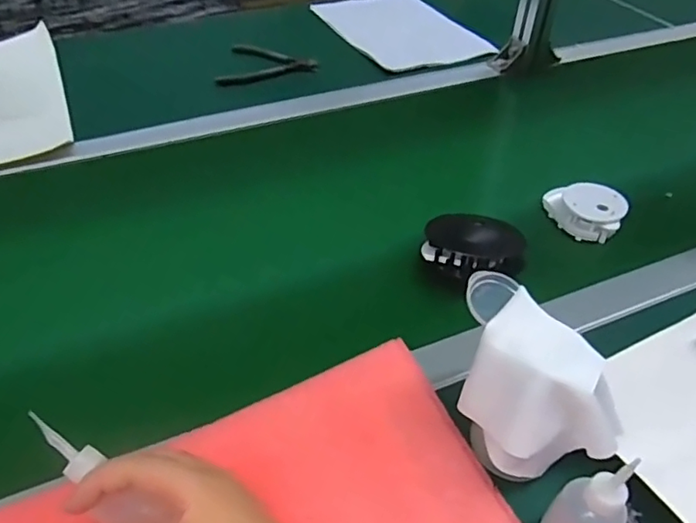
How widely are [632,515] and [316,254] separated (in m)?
0.609

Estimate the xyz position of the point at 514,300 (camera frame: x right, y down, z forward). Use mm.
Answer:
(106, 25, 363)

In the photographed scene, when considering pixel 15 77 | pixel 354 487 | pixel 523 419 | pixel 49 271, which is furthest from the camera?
pixel 15 77

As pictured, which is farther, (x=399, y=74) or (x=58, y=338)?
(x=399, y=74)

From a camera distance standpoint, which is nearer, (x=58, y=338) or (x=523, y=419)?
(x=523, y=419)

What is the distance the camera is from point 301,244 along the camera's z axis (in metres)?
0.903

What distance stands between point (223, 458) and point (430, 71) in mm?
660

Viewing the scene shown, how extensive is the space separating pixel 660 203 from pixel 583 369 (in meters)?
0.739

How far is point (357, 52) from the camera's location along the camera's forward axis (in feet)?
2.933

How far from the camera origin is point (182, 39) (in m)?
0.891

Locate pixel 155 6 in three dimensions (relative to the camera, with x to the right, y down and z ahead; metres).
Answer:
(-0.639, -0.843, 1.895)

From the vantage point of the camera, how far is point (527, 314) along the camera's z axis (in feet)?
1.170

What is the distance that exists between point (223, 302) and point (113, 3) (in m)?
1.470

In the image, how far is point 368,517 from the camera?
383 millimetres

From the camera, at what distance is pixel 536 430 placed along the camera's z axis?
34.7 cm

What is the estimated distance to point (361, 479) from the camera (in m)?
0.399

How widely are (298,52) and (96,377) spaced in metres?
0.550

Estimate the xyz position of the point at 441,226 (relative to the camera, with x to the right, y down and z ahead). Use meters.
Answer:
(0.091, -0.034, 0.555)

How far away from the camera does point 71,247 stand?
0.706m

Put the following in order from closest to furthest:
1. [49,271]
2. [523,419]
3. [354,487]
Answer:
[523,419] → [354,487] → [49,271]

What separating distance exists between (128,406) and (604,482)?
0.634 metres

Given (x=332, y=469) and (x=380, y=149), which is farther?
(x=380, y=149)

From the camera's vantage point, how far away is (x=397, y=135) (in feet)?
2.810
